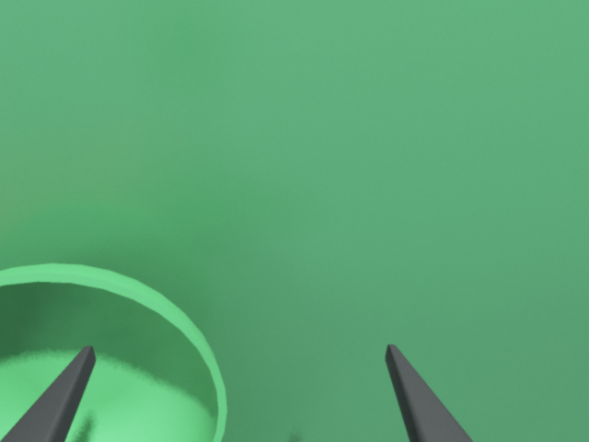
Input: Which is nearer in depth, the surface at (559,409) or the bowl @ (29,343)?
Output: bowl @ (29,343)
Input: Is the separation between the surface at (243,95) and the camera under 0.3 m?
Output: Yes.
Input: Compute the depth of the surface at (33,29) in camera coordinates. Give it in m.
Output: 0.136
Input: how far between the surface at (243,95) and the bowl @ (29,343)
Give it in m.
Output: 0.127
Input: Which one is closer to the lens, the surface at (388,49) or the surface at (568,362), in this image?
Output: surface at (388,49)
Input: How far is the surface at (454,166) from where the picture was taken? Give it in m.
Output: 0.185
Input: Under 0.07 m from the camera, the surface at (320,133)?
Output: No.
